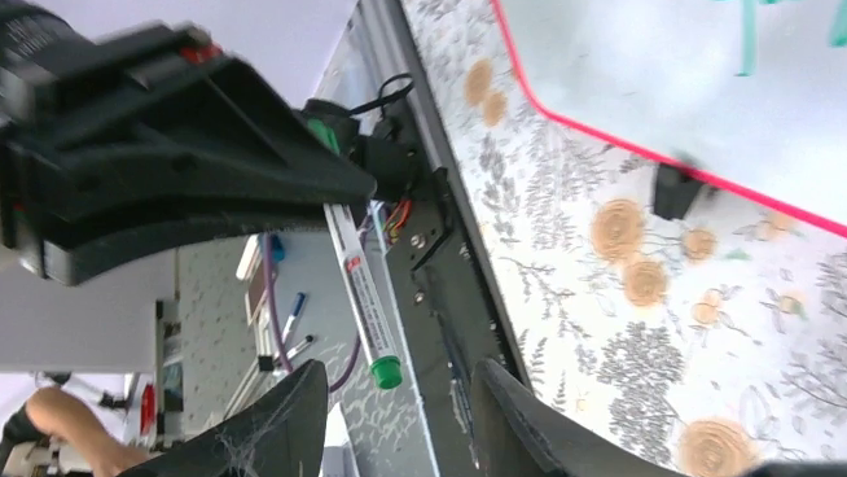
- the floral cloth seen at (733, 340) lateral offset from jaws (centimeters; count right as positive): 17.4
